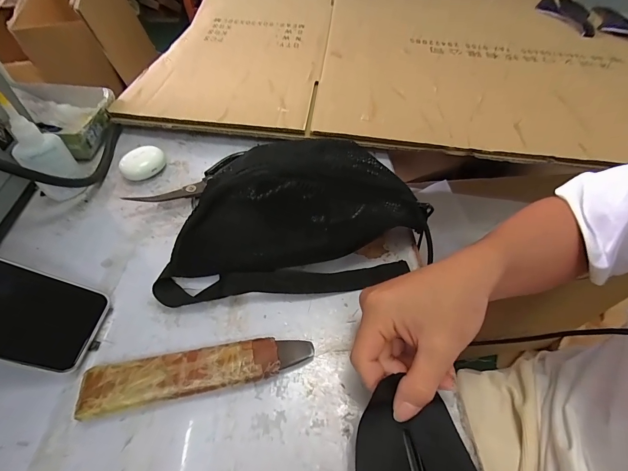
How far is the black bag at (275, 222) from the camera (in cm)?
33.5
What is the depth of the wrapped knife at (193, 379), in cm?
27.9
